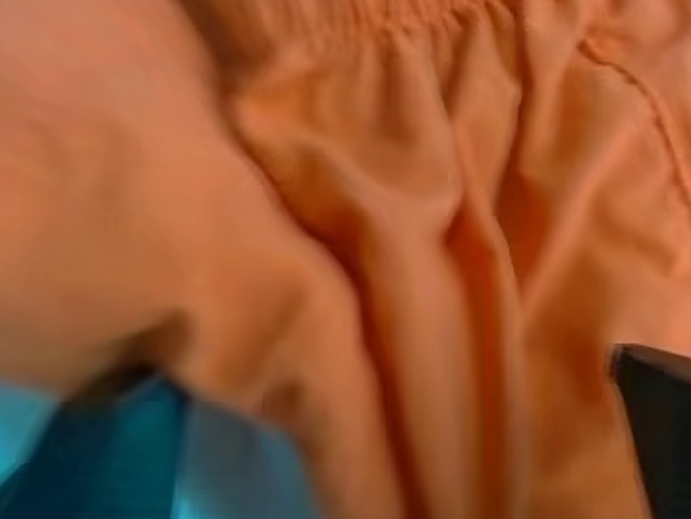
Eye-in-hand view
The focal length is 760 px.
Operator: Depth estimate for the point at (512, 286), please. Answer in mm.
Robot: about 106 mm
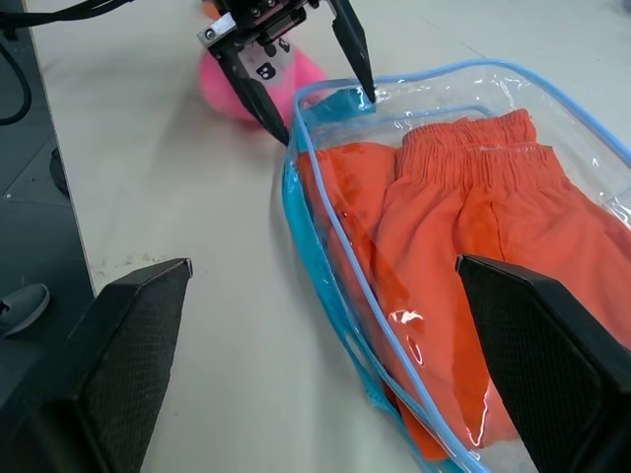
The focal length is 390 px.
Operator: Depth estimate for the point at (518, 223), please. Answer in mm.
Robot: about 229 mm
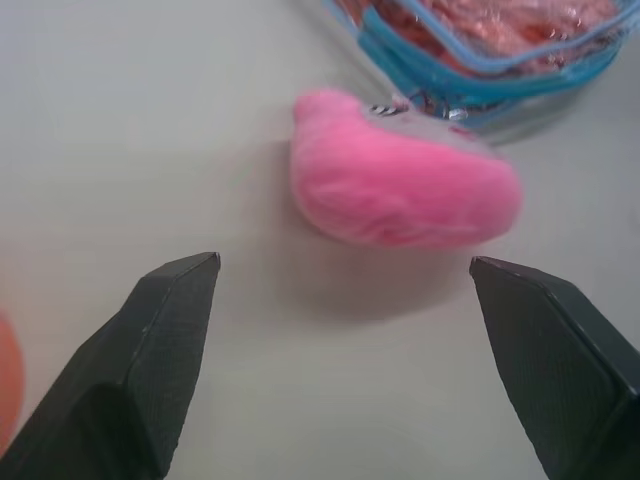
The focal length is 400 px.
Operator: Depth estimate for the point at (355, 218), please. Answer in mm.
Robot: about 125 mm
